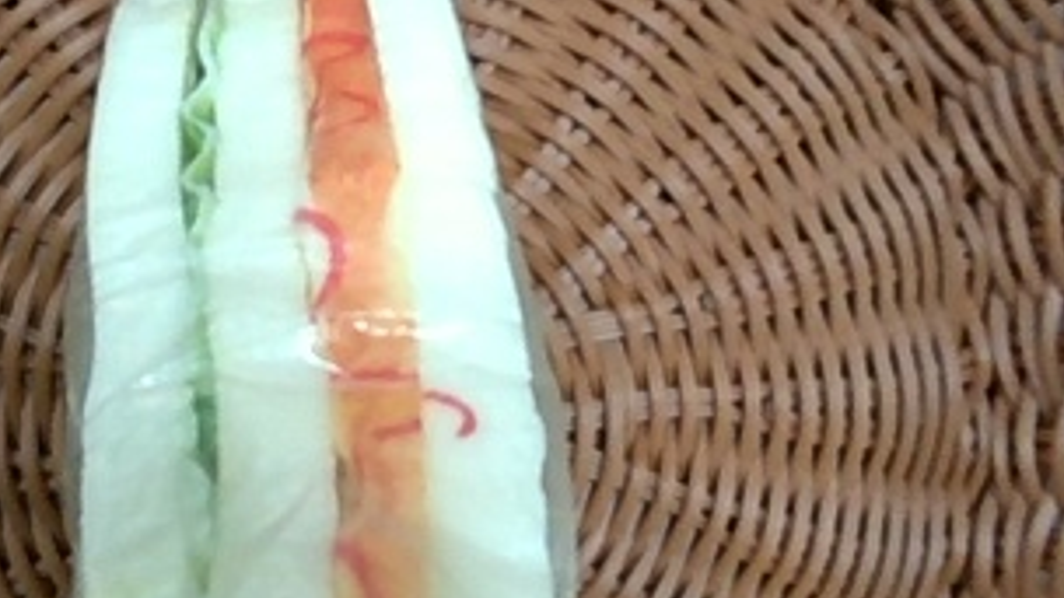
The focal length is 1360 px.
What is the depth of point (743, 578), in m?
0.234
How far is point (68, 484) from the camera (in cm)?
15.0
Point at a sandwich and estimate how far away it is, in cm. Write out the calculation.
Location: (316, 592)
Edges: (78, 512), (572, 512)
Apparent size = 572 - 78 = 494 px
True size: about 5.2 cm
Distance = focal length * true size / apparent size = 1360 * 5.2 / 494 = 14.3 cm
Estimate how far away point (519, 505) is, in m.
0.142
